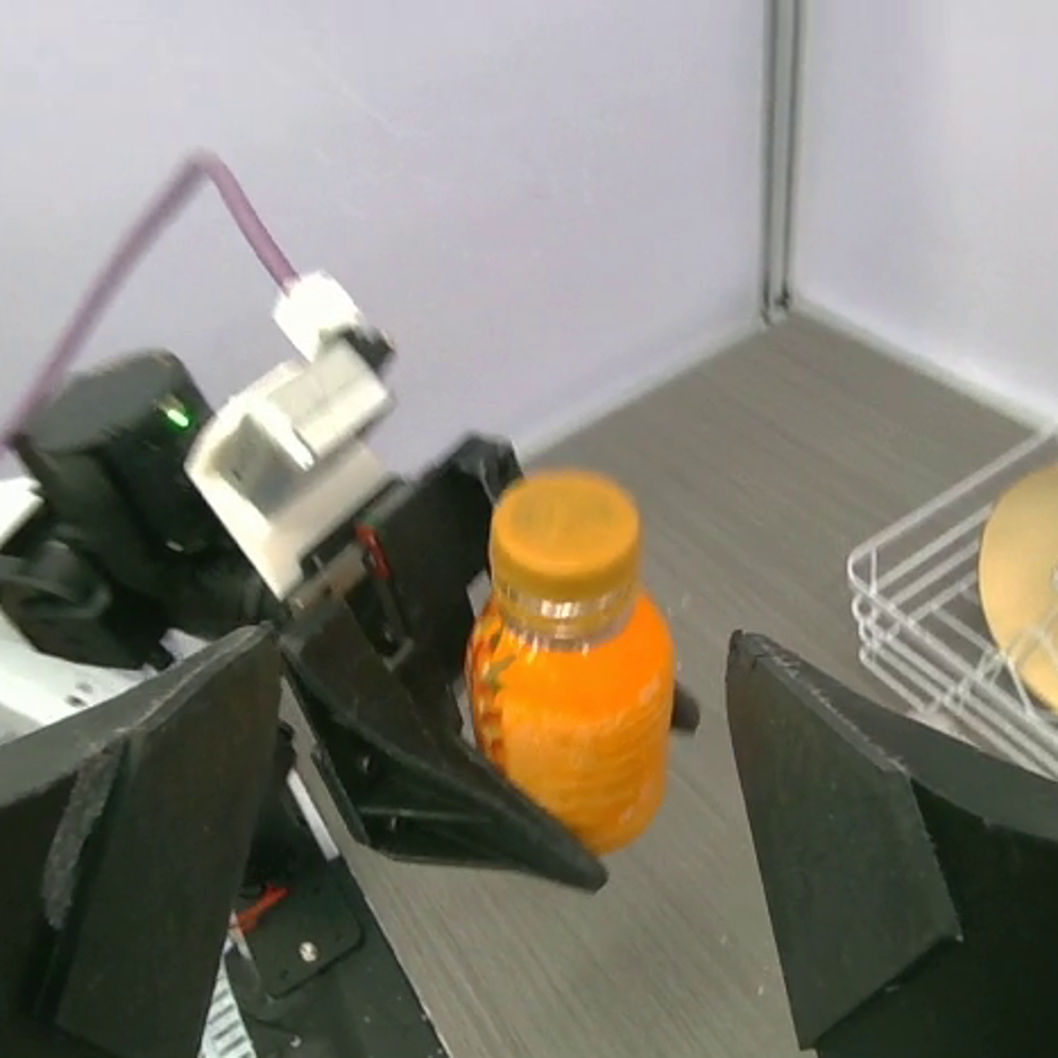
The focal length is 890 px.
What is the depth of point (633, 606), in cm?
24.7
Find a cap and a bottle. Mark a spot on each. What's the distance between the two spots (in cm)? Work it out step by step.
Cap: pixel (562, 526), depth ≈ 23.0 cm
Bottle: pixel (572, 658), depth ≈ 24.0 cm
Difference across the image ≈ 3.5 cm
Depth difference = 24.0 - 23.0 = 1.0 cm
Straight-line distance = √(difference across the image² + depth difference²) = √(3.5² + 1.0²) = 3.6 cm
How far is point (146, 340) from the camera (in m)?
0.701
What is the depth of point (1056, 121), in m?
0.690
